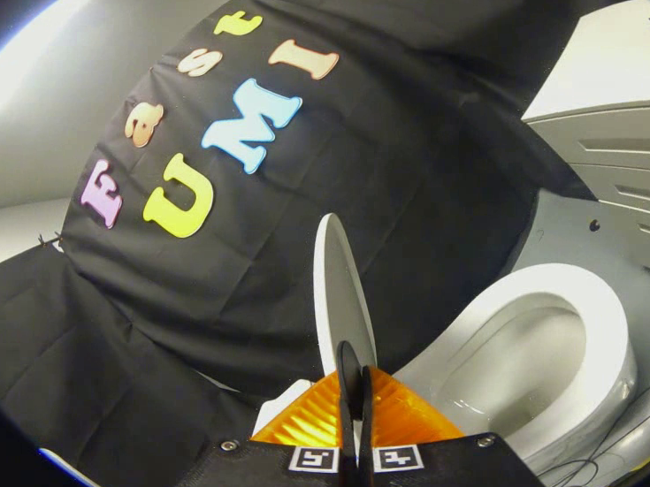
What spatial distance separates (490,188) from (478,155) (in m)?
0.16

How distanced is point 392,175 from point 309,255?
18.02 inches

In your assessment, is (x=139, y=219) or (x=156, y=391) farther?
(x=139, y=219)

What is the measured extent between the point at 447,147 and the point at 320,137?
500mm

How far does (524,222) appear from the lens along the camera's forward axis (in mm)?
1062

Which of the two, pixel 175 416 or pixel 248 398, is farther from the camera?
pixel 248 398

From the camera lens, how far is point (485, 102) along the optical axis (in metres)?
0.92

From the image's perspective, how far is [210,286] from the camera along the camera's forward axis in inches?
42.17

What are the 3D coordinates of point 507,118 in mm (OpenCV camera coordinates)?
(735, -606, 924)

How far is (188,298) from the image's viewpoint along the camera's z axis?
3.515 feet

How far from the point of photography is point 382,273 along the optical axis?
106.5cm

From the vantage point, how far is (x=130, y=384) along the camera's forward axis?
826 mm

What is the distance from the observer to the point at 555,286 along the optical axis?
1.001 ft

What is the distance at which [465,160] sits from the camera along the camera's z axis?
1.02m

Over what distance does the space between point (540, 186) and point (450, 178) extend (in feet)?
1.63

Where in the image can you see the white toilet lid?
[340, 289]

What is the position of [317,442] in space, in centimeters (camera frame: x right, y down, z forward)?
(-0.5, 7.8, 7.7)
